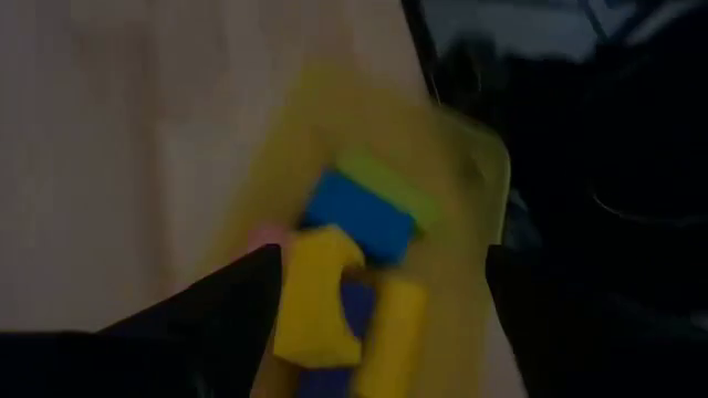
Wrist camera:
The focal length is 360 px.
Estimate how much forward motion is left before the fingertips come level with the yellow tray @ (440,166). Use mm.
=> 140
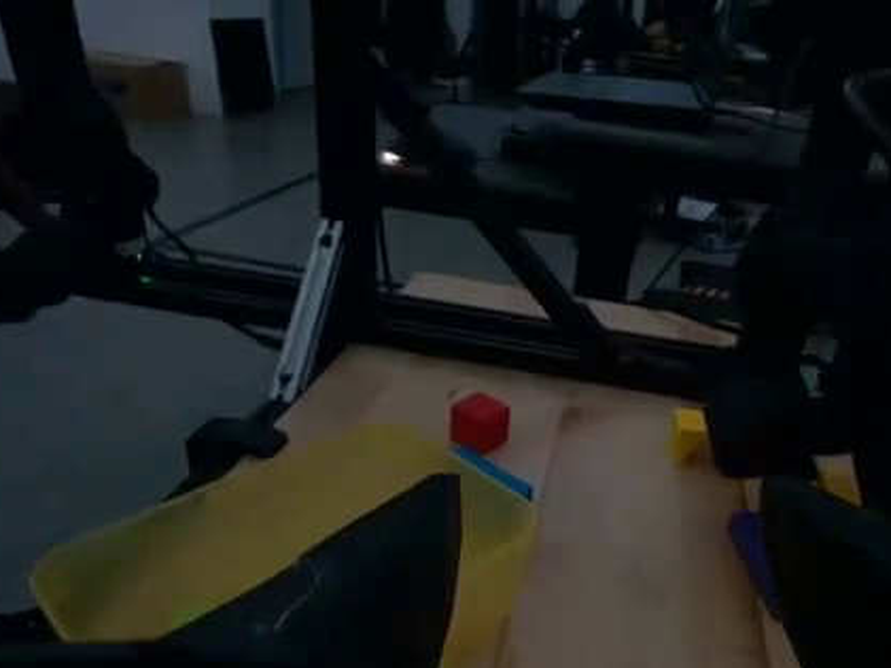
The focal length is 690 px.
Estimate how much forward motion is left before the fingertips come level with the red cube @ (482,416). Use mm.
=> 340
